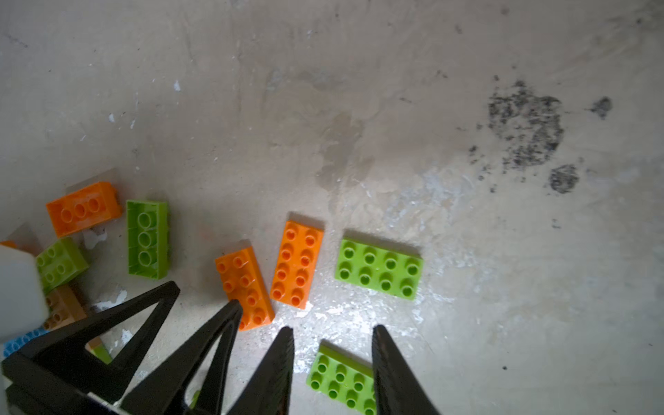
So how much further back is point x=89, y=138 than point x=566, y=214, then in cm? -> 5.0 cm
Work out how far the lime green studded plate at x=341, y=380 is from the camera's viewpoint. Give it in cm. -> 19.2 cm
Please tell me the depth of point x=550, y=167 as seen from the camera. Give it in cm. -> 16.6 cm
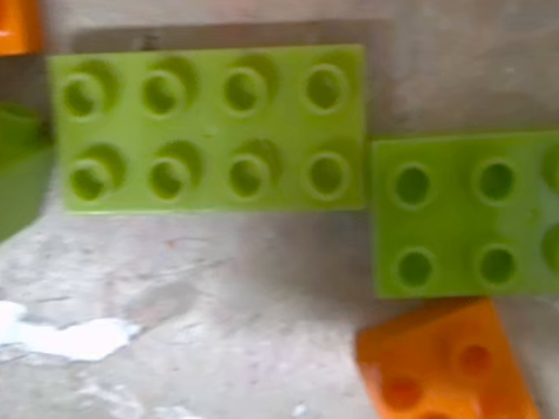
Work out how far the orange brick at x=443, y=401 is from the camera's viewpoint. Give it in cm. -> 12.8 cm
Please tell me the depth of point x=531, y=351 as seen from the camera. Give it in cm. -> 13.5 cm
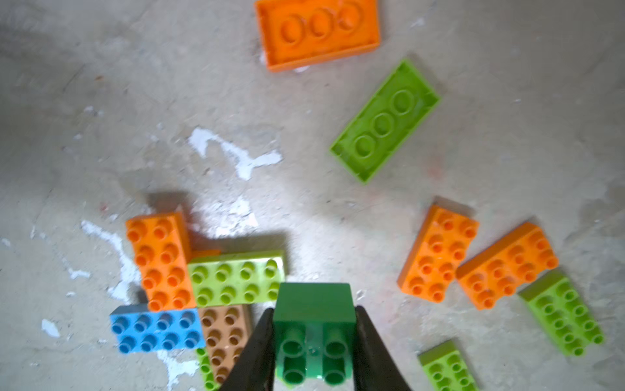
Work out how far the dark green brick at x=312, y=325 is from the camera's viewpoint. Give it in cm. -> 8.2 cm
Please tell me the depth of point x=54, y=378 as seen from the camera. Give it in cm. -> 19.3 cm
